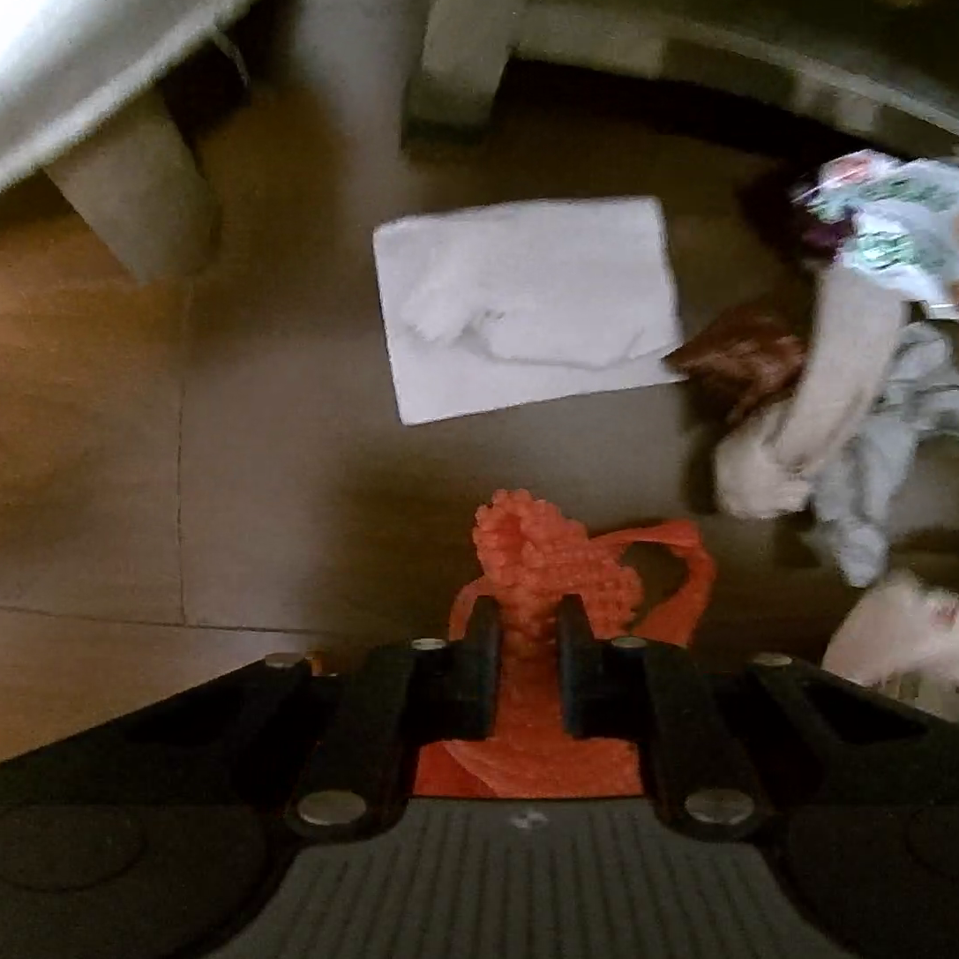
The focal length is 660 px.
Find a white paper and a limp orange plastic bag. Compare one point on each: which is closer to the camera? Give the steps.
White paper: pixel (521, 303), depth ≈ 26.9 cm
Limp orange plastic bag: pixel (541, 558), depth ≈ 14.2 cm
Depths: 14.2 < 26.9
Answer: limp orange plastic bag
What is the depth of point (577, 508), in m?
0.276
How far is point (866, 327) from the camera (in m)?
0.267
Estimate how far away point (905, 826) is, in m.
0.050
